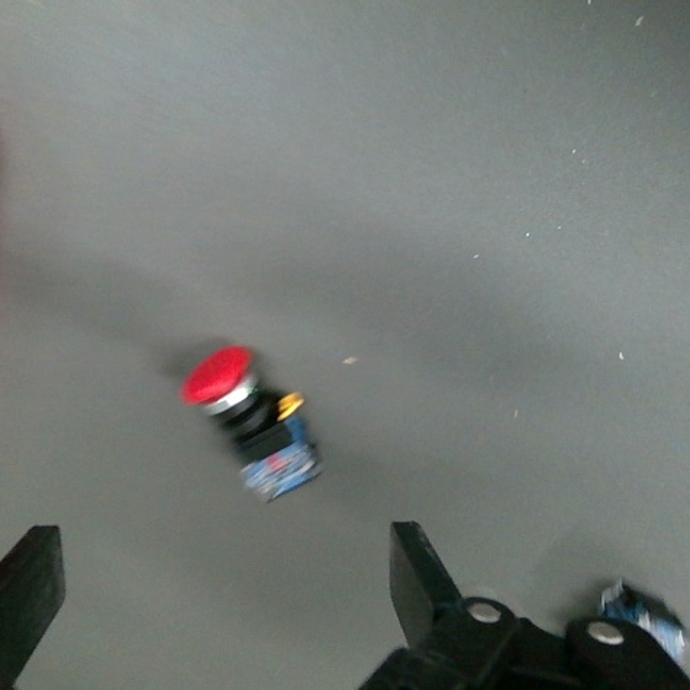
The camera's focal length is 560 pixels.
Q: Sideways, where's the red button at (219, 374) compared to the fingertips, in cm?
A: Left 1.2 centimeters
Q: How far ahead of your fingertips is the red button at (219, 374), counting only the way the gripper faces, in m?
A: 0.120 meters
